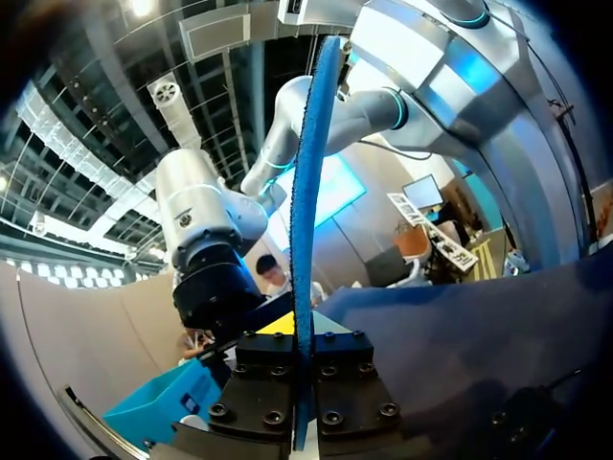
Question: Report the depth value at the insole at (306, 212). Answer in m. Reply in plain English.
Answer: That's 0.07 m.

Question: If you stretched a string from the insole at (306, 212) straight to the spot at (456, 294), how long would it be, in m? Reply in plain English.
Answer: I'd say 0.39 m.

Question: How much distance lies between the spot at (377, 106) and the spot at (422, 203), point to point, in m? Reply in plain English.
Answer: Around 2.30 m, point to point.

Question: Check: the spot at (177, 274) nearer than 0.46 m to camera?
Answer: Yes.

